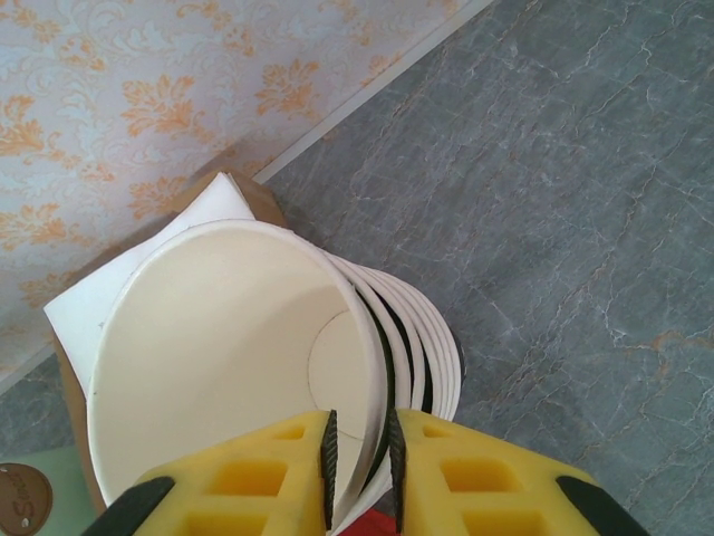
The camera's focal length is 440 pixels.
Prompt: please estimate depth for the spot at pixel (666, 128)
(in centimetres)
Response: About 26.9cm.

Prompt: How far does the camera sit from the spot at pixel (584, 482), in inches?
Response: It's roughly 2.4in from the lens.

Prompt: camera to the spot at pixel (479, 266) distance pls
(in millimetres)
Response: It's 296mm away.

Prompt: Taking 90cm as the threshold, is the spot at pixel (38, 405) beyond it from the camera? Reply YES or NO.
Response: NO

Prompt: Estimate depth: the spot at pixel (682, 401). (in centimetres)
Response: Maybe 24.1cm.

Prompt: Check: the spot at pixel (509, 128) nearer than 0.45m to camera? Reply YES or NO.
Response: YES

